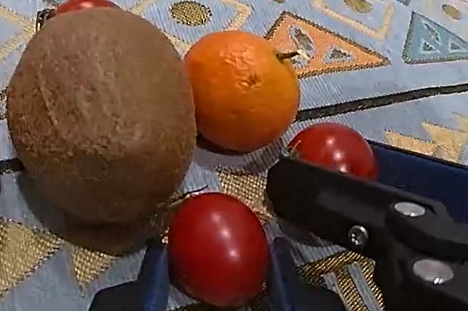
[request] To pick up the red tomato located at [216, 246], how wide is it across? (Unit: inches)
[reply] I'd estimate 1.0 in.
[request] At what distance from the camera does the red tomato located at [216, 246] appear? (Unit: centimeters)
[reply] Its depth is about 11.0 cm.
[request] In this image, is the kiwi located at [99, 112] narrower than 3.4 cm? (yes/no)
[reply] no
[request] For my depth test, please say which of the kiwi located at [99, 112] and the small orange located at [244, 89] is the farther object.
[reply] It would be the small orange.
